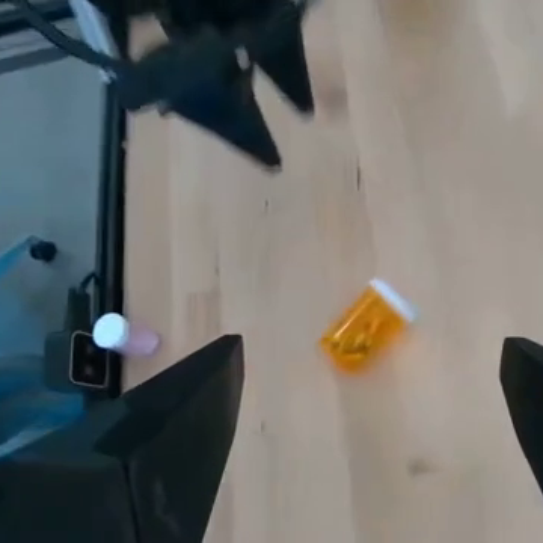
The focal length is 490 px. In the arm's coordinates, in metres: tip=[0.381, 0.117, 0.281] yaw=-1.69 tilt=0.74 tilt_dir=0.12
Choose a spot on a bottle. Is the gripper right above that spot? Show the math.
Bottle: pixel (364, 326)
Where the gripper would land: (424, 415)
Offset right in the image: about -0.043 m
Offset up in the image: about 0.067 m
Image right, in the arm's axes = (cos(yaw), sin(yaw)) = (cos(-1.69), sin(-1.69)) = (-0.119, -0.993)
Image up, in the arm's axes = (-sin(yaw), cos(yaw)) = (0.993, -0.119)
Move = offset right * image right + offset up * image up = -0.043 * (-0.119, -0.993) + 0.067 * (0.993, -0.119) = (0.072, 0.035) m
Goal = tip + move = (0.381, 0.117) + (0.072, 0.035) = (0.453, 0.152) m
Distance to move = sqrt(0.072^2 + 0.035^2) = 0.080 m
Lined up (within 0.02 m)? 0.080 >= 0.02, so no
